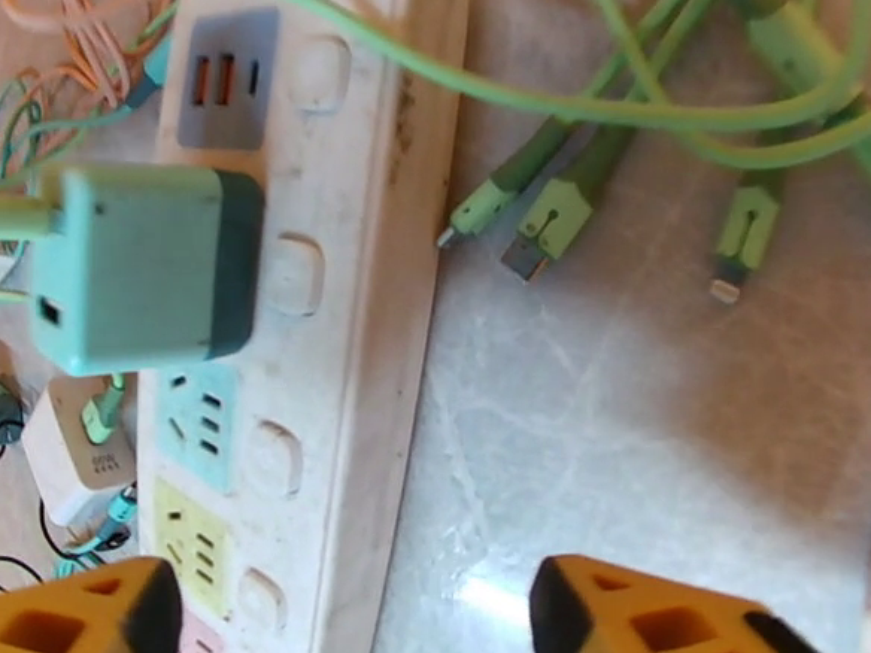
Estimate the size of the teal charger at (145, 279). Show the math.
Physical size ≈ 4.0 cm
Opposite edges: (142, 368), (149, 166)
Size in pixels = √((149 − 142)² + (368 − 166)²) = 202 px
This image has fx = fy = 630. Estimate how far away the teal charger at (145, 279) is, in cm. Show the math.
Distance from the camera = focal length × physical size / size in pixels = 630 × 4.0 / 202 = 12.5 cm
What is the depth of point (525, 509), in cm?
13.1
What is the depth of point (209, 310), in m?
0.129
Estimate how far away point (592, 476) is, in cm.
12.1
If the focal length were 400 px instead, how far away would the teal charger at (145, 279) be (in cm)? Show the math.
Distance from the camera = focal length × physical size / size in pixels = 400 × 4.0 / 202 = 7.9 cm
